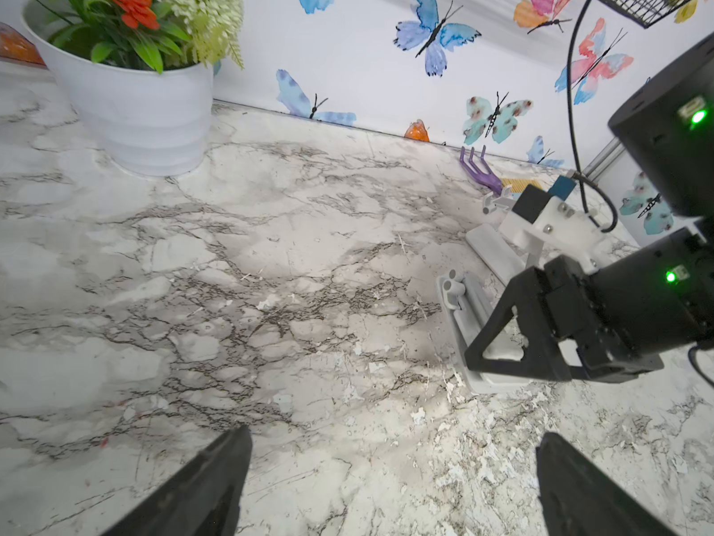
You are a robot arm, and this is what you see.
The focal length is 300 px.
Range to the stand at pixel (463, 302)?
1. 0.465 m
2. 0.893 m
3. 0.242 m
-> 3.
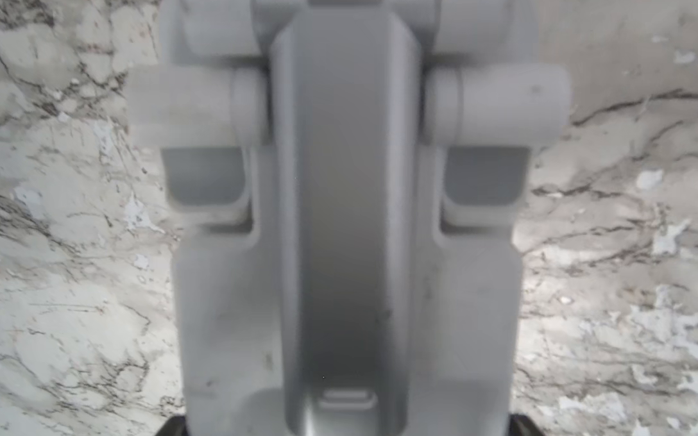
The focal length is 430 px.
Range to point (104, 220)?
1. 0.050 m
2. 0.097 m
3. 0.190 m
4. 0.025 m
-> 3.
